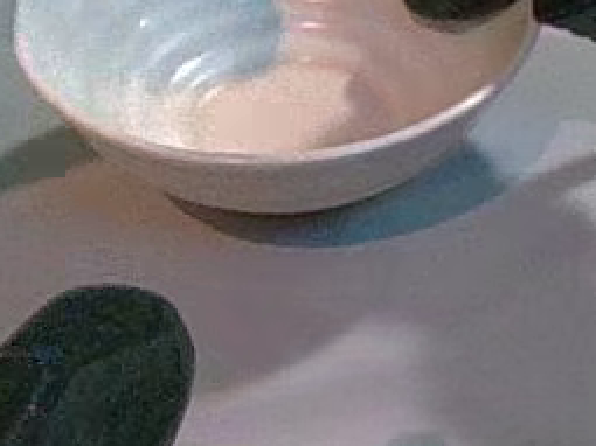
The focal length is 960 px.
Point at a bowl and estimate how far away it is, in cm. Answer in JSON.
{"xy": [276, 31], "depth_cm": 35.9}
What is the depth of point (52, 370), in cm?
7.5
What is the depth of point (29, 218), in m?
0.33
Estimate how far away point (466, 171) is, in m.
0.32
